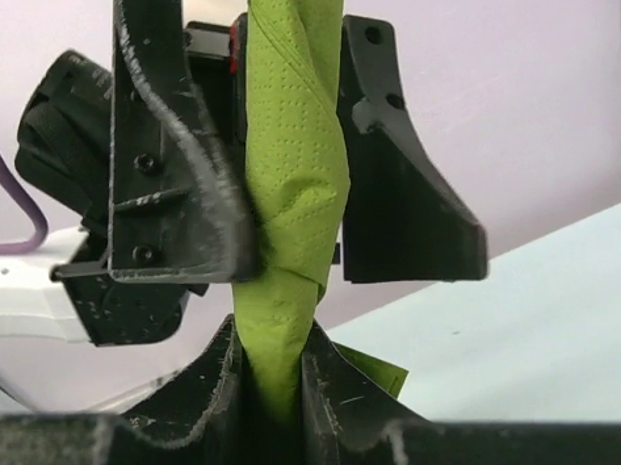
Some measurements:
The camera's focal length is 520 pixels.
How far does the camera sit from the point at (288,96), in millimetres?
About 117 millimeters.
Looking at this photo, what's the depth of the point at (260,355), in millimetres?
Looks like 114 millimeters.
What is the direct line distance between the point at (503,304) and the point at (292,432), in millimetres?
They're about 628 millimeters apart.
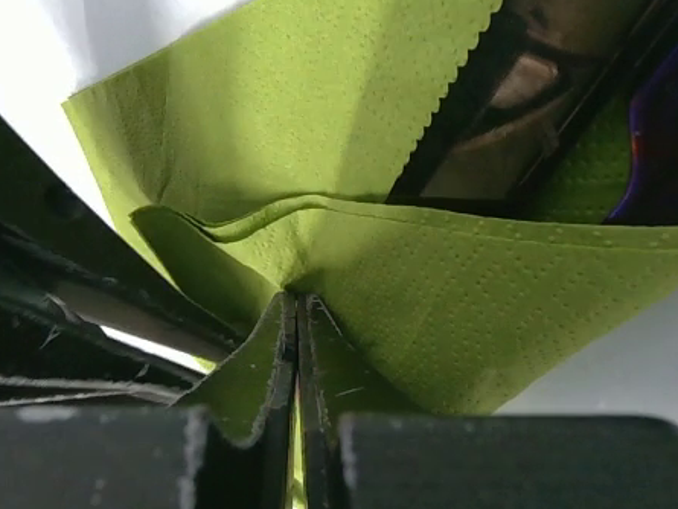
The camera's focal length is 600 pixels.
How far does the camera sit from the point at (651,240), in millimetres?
About 84 millimeters.
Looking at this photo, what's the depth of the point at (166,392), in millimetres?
Looks like 166 millimeters.
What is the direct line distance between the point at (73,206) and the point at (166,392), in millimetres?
They're about 58 millimeters apart.
